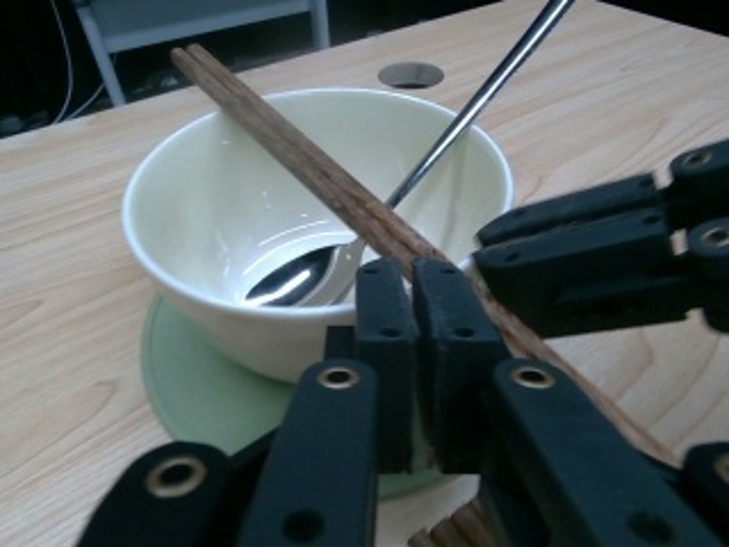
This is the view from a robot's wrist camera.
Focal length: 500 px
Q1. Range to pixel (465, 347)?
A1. 7 centimetres

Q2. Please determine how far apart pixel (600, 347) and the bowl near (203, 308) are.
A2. 15 centimetres

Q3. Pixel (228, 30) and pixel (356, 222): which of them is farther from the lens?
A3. pixel (228, 30)

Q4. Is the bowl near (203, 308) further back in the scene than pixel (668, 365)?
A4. no

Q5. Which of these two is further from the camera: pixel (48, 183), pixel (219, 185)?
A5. pixel (48, 183)

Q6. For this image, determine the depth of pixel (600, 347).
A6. 19 centimetres

